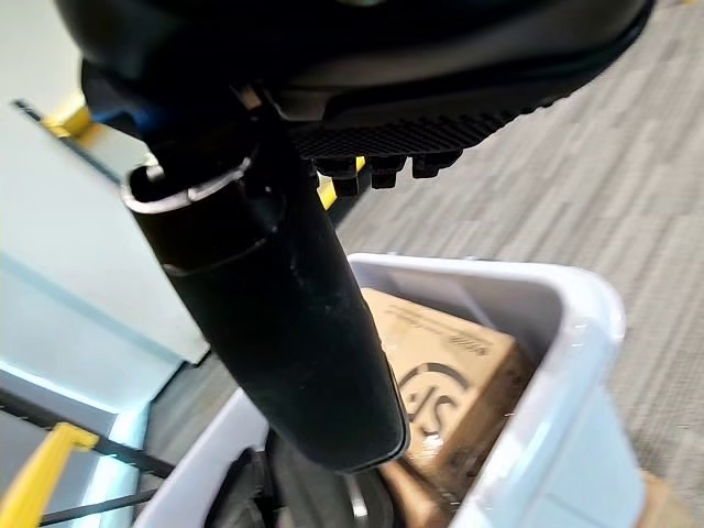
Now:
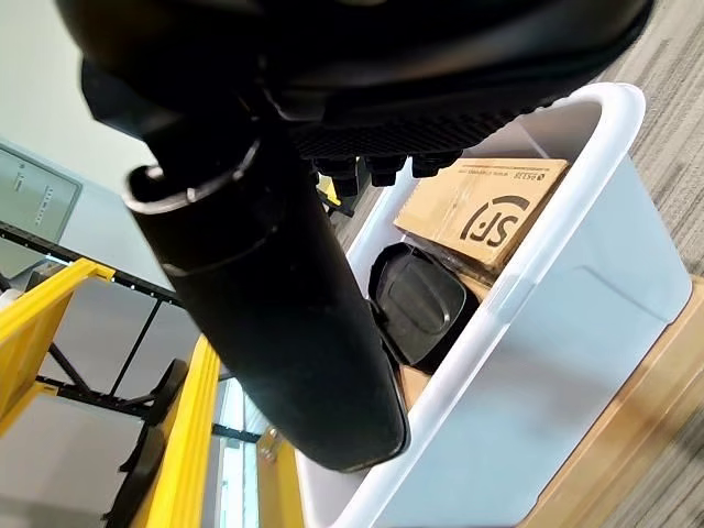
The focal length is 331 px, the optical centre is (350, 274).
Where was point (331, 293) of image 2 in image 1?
on the gripper
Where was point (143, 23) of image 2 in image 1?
on the gripper
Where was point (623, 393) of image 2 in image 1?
out of view
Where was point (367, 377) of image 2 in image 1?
on the gripper
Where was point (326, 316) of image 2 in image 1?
on the gripper
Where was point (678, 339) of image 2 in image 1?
out of view
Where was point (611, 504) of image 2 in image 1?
out of view
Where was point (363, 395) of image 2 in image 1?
on the gripper
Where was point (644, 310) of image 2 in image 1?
out of view
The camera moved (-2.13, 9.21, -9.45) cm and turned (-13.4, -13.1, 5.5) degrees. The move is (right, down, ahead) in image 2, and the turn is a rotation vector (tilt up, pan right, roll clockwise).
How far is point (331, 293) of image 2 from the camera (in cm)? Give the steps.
Match in image 1: it moves with the camera, so can't triangulate
Estimated depth: about 6.3 cm
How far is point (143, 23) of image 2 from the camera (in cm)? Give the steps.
Match in image 1: it moves with the camera, so can't triangulate
Estimated depth: about 4.0 cm
